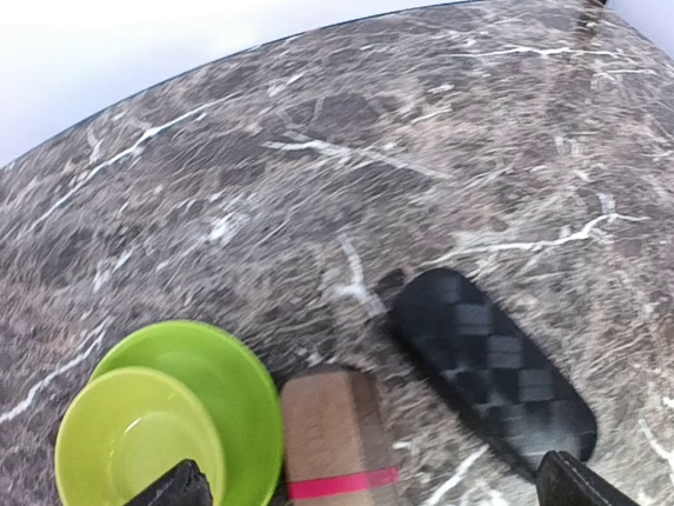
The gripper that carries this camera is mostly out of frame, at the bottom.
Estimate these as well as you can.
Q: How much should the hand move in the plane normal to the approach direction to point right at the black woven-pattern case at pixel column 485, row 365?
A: The gripper should go 6.4cm right and 5.0cm down.
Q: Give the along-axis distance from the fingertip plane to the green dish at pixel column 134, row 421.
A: 9.5cm or so.
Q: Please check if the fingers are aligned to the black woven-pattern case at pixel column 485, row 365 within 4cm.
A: No.
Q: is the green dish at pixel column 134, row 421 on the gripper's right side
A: No.
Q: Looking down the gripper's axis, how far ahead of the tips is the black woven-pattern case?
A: Roughly 11.4cm.
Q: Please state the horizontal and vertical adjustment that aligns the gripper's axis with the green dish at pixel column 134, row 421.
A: Move the gripper 15.1cm left and 9.0cm down.
